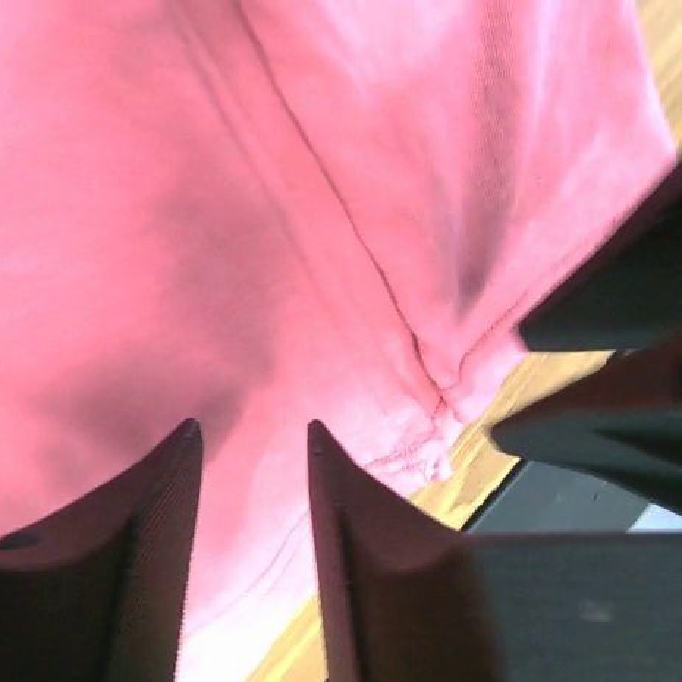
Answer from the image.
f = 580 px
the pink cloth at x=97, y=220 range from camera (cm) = 13
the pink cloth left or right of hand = left
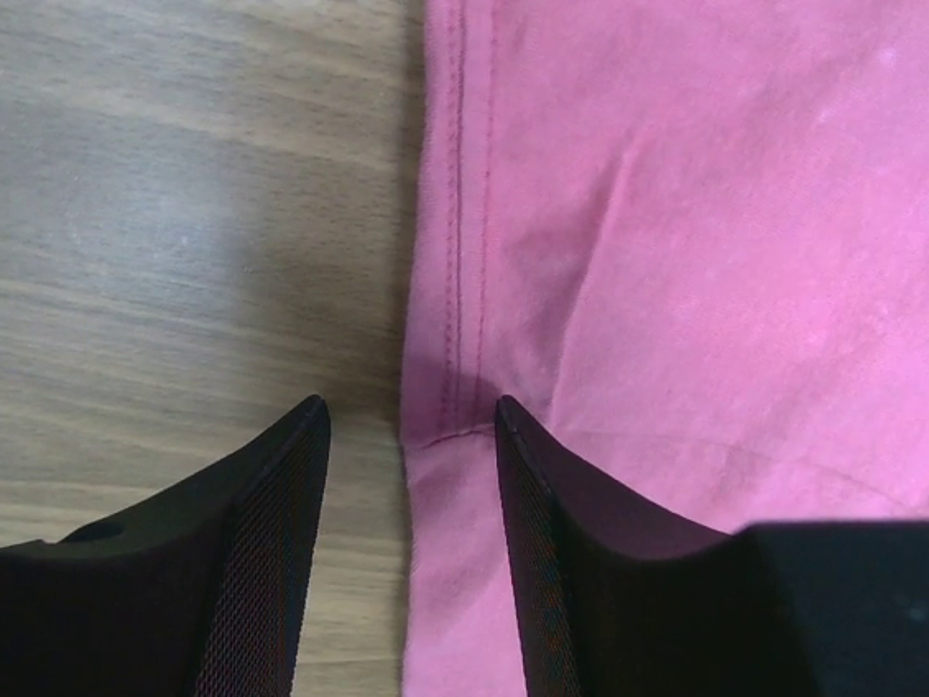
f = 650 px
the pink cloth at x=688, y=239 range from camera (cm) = 14
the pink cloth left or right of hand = right
